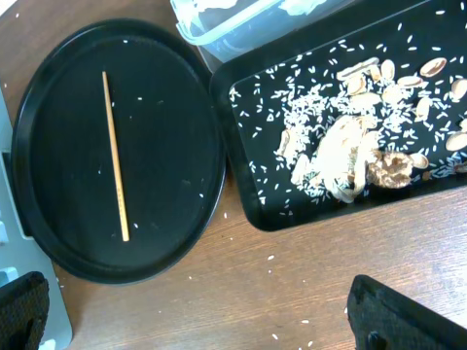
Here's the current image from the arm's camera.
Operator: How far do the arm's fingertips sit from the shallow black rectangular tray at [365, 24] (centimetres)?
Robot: ~34.0 cm
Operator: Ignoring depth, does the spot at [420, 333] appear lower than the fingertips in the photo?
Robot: yes
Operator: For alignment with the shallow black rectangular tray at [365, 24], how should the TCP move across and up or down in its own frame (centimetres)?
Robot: right: 17.0 cm, then up: 7.8 cm
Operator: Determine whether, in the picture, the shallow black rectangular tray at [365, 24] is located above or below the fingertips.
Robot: above
